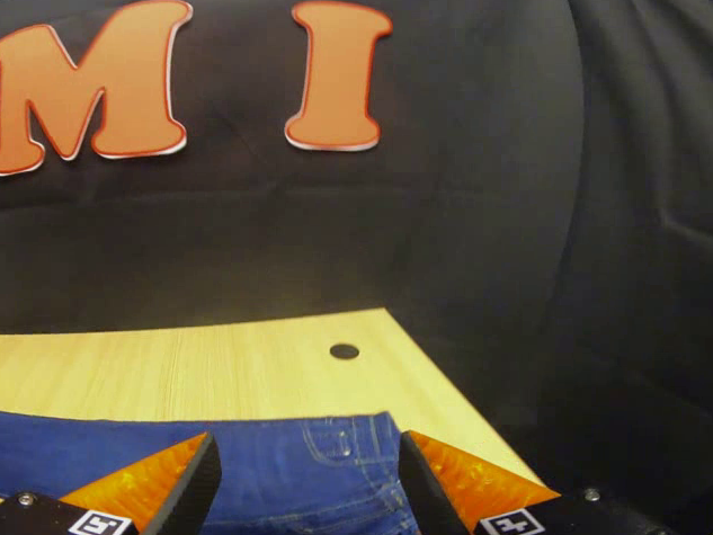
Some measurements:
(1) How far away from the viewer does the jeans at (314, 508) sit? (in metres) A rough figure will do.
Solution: Roughly 0.29 m from the viewpoint.
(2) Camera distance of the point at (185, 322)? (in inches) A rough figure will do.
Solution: Close to 25 in.
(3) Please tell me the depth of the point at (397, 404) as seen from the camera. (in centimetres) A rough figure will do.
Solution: 48 cm.
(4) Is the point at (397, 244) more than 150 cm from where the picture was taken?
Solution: No
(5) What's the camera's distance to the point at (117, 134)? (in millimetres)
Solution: Depth: 396 mm.
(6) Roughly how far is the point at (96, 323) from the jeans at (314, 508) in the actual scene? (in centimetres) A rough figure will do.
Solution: Looks like 56 cm.
